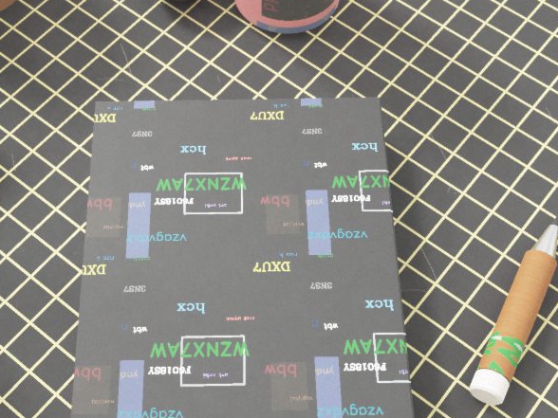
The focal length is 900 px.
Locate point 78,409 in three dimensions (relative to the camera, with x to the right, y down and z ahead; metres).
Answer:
(-0.085, 0.086, 0.380)

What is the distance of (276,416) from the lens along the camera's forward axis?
38.1cm

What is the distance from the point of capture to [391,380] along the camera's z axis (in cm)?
39.0

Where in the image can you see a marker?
(516, 319)

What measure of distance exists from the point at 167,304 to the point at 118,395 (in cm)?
4.7

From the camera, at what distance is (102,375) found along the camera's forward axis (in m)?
0.39

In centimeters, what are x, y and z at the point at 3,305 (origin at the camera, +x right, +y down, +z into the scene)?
(-13.5, 4.7, 43.6)

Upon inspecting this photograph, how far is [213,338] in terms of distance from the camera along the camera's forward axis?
39.8 centimetres

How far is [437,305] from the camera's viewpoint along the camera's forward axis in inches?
17.42

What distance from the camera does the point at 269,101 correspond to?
462 mm

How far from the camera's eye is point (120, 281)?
1.346 ft

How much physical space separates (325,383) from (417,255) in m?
0.10

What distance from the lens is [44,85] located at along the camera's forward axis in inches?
19.78

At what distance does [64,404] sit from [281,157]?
6.17 inches
